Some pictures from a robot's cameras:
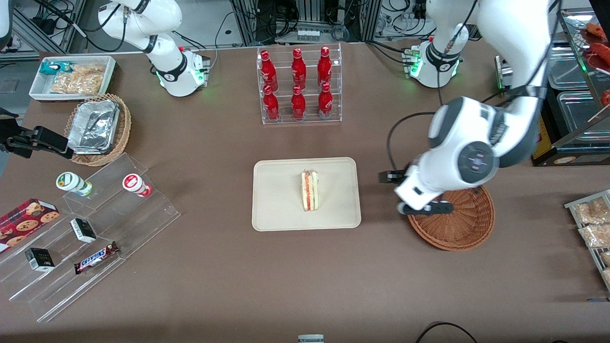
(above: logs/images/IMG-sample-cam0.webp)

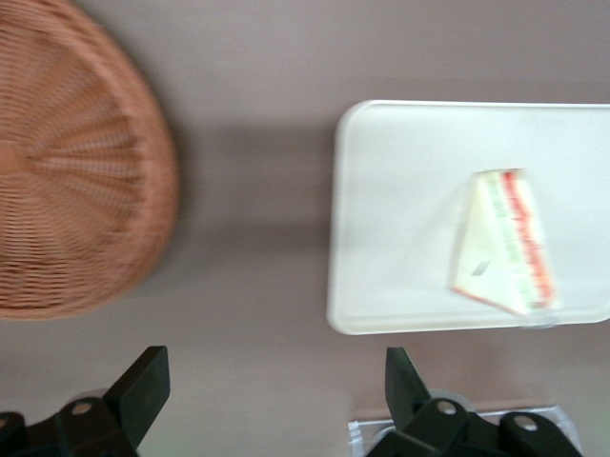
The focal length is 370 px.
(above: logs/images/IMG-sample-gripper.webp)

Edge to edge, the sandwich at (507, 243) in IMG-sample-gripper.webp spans 0.10 meters.
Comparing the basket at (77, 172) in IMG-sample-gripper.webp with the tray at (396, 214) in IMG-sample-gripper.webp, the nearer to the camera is the basket.
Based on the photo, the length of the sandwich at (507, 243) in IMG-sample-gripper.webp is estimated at 0.14 meters.
